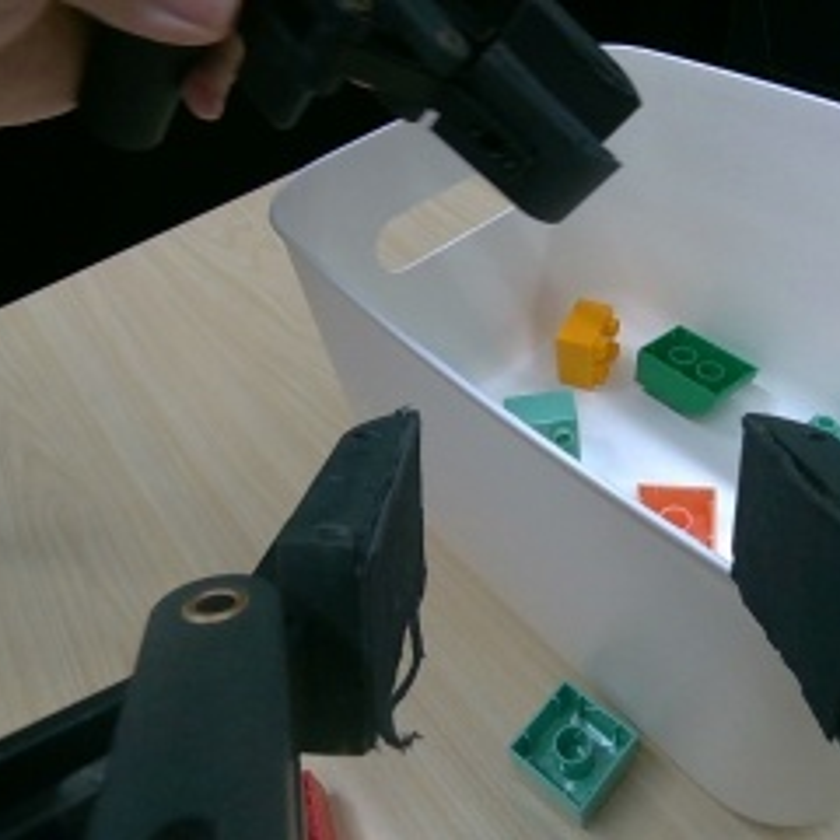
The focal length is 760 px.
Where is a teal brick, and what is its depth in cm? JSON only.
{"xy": [575, 747], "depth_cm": 26.4}
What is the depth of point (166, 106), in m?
0.21
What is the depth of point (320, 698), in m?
0.07
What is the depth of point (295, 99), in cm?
15.8
